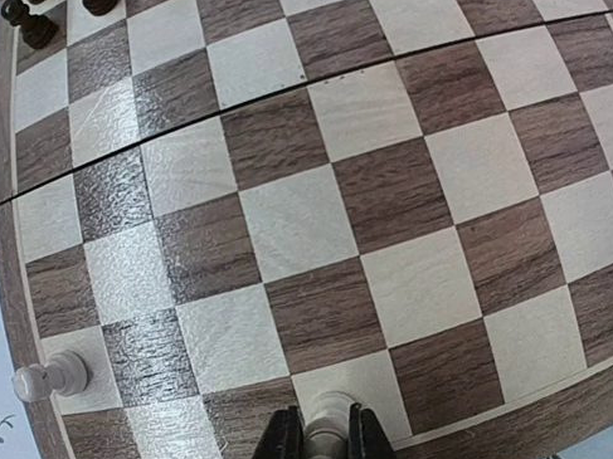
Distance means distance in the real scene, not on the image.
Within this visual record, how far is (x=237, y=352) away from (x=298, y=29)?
0.110 meters

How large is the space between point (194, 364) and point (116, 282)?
0.127 feet

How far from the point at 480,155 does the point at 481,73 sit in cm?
2.9

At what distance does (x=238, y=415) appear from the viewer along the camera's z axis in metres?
0.127

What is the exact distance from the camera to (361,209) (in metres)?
0.129

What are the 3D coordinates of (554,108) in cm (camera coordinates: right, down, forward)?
(8.4, -4.0, 12.4)

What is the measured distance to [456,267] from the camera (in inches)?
4.88

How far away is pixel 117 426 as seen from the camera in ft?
0.431

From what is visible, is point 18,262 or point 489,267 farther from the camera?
point 18,262

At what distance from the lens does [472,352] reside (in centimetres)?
12.0

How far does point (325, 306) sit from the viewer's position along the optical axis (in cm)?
12.8

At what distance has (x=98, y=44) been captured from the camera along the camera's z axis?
0.492 feet

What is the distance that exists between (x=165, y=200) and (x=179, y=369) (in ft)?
0.182

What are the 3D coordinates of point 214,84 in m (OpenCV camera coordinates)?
(-0.032, -0.050, 0.140)

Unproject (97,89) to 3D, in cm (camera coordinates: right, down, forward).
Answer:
(-8.1, -5.3, 14.7)

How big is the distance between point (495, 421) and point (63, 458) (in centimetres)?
15.6

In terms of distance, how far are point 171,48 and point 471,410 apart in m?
0.162

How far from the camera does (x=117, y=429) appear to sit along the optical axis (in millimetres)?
131

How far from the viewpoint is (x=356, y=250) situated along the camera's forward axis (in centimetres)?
12.8

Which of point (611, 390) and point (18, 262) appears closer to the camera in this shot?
point (611, 390)
